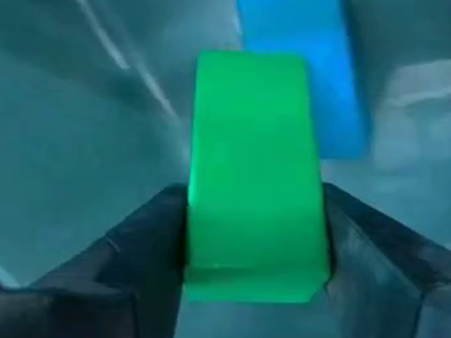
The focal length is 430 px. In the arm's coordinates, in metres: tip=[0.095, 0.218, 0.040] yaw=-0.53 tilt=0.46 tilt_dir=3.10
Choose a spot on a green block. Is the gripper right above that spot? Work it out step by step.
Green block: pixel (254, 174)
Going straight down, the gripper lands at: (254, 205)
Error right in the picture: about 0.002 m
Error up in the picture: about 0.015 m
Picture right, in the arm's axes = (cos(yaw), sin(yaw)) = (cos(-0.53), sin(-0.53)) = (0.863, -0.506)
Picture up, in the arm's axes = (-sin(yaw), cos(yaw)) = (0.506, 0.863)
Move = error right * picture right + error up * picture up = 0.002 * (0.863, -0.506) + 0.015 * (0.506, 0.863) = (0.009, 0.012) m
New position = tip + move = (0.095, 0.218) + (0.009, 0.012) = (0.104, 0.230) m
Length of the move = sqrt(0.009^2 + 0.012^2) = 0.015 m
Lined up (within 0.02 m)? 0.015 < 0.02, so yes
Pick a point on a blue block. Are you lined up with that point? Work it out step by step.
Blue block: pixel (302, 39)
Going straight down, the gripper lands at: (254, 205)
Error right in the picture: about 0.001 m
Error up in the picture: about 0.033 m
Picture right, in the arm's axes = (cos(yaw), sin(yaw)) = (cos(-0.53), sin(-0.53)) = (0.863, -0.506)
Picture up, in the arm's axes = (-sin(yaw), cos(yaw)) = (0.506, 0.863)
Move = error right * picture right + error up * picture up = 0.001 * (0.863, -0.506) + 0.033 * (0.506, 0.863) = (0.018, 0.028) m
New position = tip + move = (0.095, 0.218) + (0.018, 0.028) = (0.113, 0.246) m
Length of the move = sqrt(0.018^2 + 0.028^2) = 0.033 m
Lined up (within 0.02 m)? 0.033 >= 0.02, so no
